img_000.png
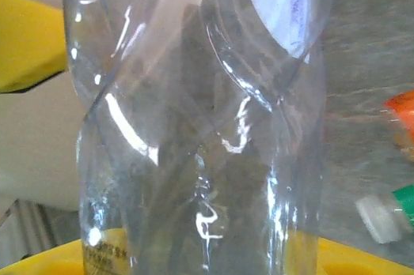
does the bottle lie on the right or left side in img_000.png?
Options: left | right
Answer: right
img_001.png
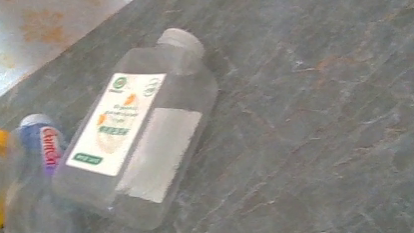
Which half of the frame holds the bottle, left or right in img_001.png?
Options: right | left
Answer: left
